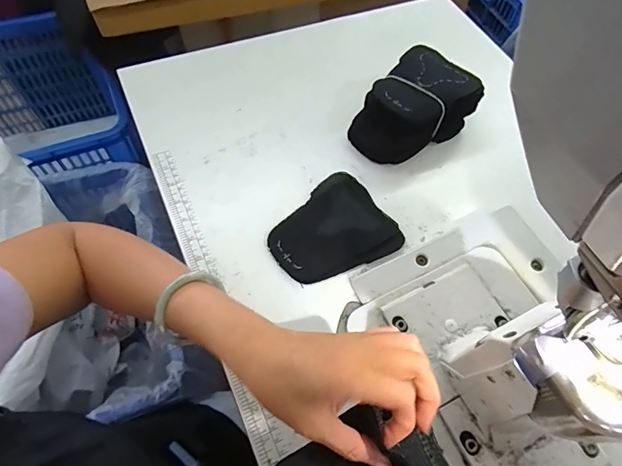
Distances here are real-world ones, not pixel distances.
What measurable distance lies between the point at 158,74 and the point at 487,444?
1.965 feet

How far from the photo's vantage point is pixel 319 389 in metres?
0.253

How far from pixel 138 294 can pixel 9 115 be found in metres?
0.933

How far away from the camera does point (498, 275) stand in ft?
1.321

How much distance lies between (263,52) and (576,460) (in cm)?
61.5

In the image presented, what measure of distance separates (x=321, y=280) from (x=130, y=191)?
412 millimetres

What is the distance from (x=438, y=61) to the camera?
50.0 centimetres

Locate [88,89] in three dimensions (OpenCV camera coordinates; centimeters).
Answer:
(-54.8, -35.5, 105.1)

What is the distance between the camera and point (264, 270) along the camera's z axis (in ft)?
1.398

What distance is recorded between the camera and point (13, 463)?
0.218 m

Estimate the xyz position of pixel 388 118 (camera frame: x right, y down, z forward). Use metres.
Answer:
(0.089, -0.131, 0.462)

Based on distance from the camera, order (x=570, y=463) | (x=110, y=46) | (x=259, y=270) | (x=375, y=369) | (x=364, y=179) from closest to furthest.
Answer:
(x=375, y=369)
(x=570, y=463)
(x=259, y=270)
(x=364, y=179)
(x=110, y=46)

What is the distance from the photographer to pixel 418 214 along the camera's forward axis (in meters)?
0.464

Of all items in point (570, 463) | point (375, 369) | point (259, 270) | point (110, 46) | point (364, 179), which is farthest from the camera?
point (110, 46)

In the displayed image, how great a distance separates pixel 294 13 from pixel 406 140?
16.44 inches

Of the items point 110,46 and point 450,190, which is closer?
point 450,190

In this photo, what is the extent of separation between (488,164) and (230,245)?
1.082 ft

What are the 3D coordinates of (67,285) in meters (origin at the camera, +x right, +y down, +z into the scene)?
(-0.207, 0.045, 0.363)

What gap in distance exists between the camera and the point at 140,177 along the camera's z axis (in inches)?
27.22

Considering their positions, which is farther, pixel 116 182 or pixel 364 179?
pixel 116 182

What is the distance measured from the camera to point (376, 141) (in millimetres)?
480

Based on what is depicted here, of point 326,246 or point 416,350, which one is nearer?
point 416,350

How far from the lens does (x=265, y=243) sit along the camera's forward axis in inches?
17.23
